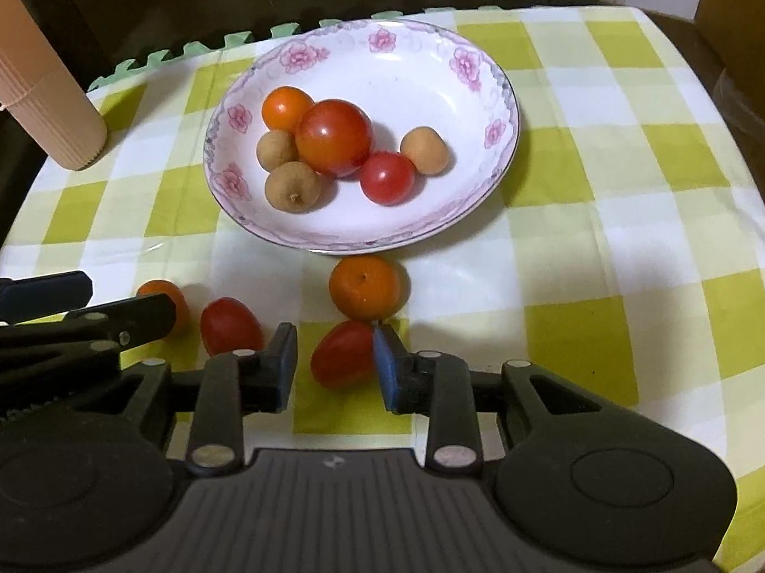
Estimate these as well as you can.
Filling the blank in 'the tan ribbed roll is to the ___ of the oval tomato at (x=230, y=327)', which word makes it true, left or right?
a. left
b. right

a. left

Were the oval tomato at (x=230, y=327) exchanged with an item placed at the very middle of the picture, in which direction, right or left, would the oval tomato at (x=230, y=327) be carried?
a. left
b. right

b. right

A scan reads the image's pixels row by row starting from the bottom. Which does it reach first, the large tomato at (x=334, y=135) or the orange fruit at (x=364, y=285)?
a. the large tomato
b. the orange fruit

b. the orange fruit

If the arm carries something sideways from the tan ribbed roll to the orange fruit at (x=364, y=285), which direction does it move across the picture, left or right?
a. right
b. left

a. right

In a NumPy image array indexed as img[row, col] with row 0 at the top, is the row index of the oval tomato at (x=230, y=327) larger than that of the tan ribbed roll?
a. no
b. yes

b. yes

